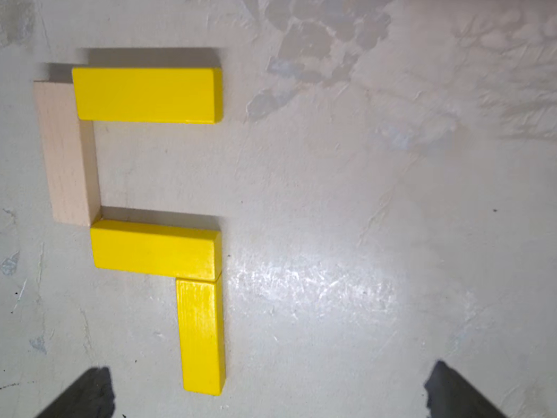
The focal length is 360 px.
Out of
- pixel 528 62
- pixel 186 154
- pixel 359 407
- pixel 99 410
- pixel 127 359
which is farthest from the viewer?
pixel 127 359

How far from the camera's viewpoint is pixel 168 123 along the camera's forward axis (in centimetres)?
23.0

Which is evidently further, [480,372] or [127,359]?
[127,359]

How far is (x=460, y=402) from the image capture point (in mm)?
87

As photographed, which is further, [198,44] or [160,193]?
[160,193]

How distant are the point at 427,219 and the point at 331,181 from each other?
0.062 metres

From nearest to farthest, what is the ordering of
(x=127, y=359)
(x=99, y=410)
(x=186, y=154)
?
1. (x=99, y=410)
2. (x=186, y=154)
3. (x=127, y=359)

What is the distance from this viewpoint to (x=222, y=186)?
0.781 feet

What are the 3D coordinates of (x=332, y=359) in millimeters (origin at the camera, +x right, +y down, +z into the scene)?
(38, 101, 266)

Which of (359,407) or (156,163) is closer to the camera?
(156,163)

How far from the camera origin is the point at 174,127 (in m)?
0.230

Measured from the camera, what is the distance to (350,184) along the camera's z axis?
22.4cm

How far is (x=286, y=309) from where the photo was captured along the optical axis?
260 mm

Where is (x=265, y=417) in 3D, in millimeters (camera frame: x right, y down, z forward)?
(-11, 156, 294)

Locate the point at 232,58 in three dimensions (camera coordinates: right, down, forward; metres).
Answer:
(-0.028, -0.085, 0.211)

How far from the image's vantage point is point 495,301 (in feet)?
0.764

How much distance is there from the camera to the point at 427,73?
0.647 ft

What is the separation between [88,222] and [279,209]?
5.28 inches

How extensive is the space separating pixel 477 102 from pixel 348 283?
0.128m

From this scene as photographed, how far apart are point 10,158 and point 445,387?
305mm

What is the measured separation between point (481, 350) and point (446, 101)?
0.512 feet

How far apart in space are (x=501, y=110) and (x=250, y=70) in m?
0.143

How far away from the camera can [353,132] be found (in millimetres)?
213
